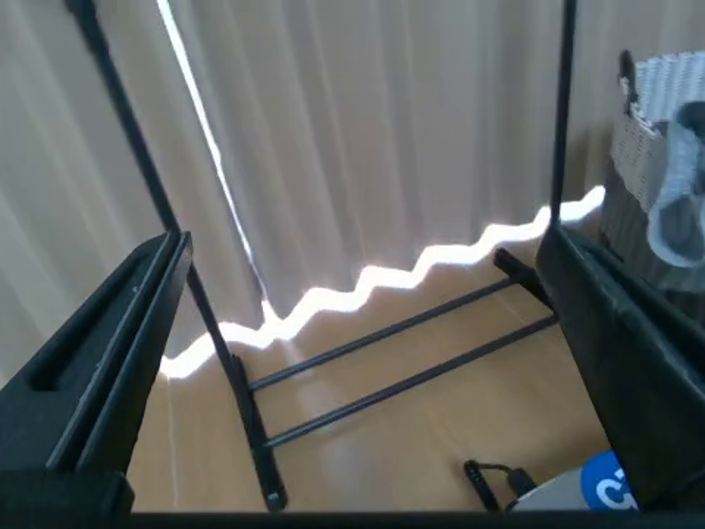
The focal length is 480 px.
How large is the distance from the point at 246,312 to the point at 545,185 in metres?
0.859

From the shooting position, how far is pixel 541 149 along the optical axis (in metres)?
1.231

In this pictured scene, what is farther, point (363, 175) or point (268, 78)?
point (363, 175)

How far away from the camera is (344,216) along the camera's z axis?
3.702 feet

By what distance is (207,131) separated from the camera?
90.0cm

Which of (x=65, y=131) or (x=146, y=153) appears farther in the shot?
(x=65, y=131)

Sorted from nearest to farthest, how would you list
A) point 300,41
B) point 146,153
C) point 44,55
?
point 146,153 < point 44,55 < point 300,41

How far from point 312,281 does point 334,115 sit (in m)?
0.422

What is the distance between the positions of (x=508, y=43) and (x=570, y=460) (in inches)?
33.83

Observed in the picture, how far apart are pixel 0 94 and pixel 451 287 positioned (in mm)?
1024

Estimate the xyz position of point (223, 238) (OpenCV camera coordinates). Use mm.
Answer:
(-282, -59, 1030)

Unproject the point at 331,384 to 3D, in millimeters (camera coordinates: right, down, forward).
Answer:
(-47, 257, 1032)

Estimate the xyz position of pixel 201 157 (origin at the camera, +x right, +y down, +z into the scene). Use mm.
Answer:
(-296, -211, 920)

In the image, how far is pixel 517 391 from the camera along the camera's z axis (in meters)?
0.954

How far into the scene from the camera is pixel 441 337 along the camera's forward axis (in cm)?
109.8

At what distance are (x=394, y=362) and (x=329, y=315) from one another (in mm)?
235

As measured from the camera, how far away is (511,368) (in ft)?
3.283

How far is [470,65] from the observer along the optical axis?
103.6 centimetres

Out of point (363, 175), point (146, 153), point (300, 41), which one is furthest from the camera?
point (363, 175)

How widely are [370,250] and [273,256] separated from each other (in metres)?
0.261

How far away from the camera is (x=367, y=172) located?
43.27 inches

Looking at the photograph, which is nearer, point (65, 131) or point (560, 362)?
point (65, 131)

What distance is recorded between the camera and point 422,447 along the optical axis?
886 mm
